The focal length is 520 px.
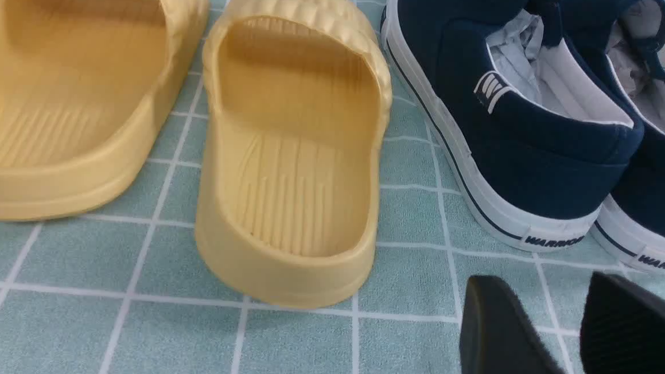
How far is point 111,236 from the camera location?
23.6 centimetres

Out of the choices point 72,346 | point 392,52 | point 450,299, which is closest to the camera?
point 72,346

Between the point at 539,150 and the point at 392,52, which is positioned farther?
the point at 392,52

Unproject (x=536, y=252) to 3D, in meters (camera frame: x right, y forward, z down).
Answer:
(0.106, 0.267, 0.034)

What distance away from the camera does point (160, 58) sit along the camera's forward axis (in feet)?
1.02

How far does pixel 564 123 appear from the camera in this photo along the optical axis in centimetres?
22.0

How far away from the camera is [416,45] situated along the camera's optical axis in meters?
0.32

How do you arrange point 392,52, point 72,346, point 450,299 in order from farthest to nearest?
point 392,52 > point 450,299 > point 72,346

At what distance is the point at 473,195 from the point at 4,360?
0.22 m

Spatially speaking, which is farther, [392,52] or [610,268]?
[392,52]

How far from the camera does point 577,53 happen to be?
274 mm

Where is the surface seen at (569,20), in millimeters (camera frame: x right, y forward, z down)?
(136, 295, -95)

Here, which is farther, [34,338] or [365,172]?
[365,172]

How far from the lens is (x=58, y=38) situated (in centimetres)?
30.9

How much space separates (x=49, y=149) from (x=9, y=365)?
10.3cm

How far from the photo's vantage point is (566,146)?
0.22 metres

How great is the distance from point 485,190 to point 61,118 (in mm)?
217

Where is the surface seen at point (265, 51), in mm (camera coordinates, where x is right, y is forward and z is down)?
(-41, 319, -83)

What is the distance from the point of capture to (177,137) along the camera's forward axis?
286mm

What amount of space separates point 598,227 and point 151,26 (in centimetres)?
29.0

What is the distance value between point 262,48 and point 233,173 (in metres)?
0.11

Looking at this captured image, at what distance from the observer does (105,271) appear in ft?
0.73

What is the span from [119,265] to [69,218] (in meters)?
0.04
